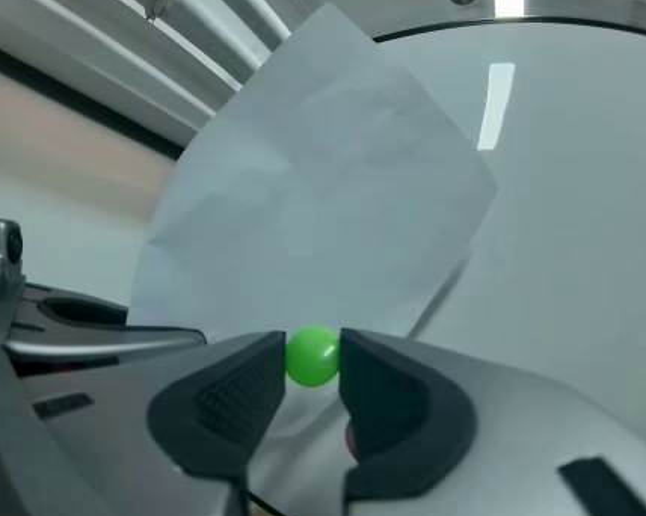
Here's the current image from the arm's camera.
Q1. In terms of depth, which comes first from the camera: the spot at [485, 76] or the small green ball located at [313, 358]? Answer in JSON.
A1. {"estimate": "small green ball located at [313, 358]"}

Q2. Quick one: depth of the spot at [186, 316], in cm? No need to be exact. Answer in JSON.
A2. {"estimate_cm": 12}

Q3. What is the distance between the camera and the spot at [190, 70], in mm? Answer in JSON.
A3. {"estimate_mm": 738}

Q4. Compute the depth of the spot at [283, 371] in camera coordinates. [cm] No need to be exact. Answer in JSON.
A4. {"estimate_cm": 11}

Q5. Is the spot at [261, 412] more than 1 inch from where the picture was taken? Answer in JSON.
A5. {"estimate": true}

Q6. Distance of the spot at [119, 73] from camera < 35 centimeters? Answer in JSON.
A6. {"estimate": false}

